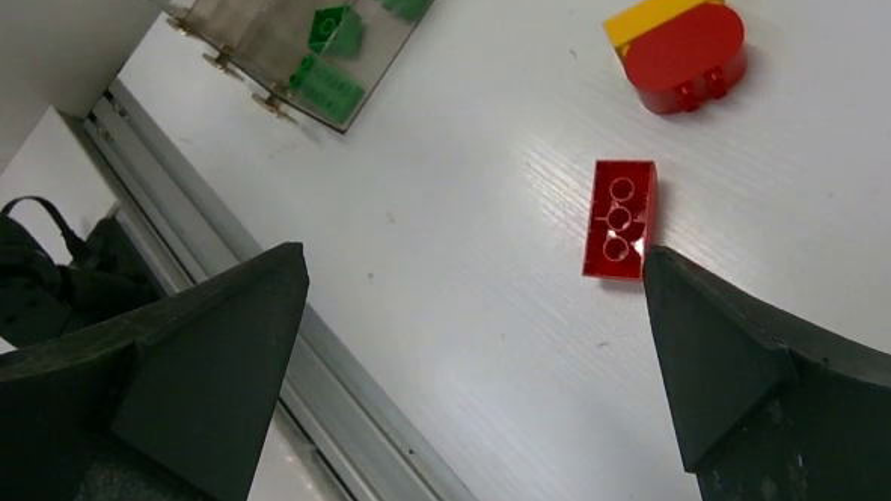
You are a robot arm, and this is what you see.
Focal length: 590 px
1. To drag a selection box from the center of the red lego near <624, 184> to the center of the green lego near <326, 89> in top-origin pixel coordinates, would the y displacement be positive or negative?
negative
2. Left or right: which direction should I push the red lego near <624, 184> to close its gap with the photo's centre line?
left
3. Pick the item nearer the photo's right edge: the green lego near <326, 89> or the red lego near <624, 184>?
the red lego
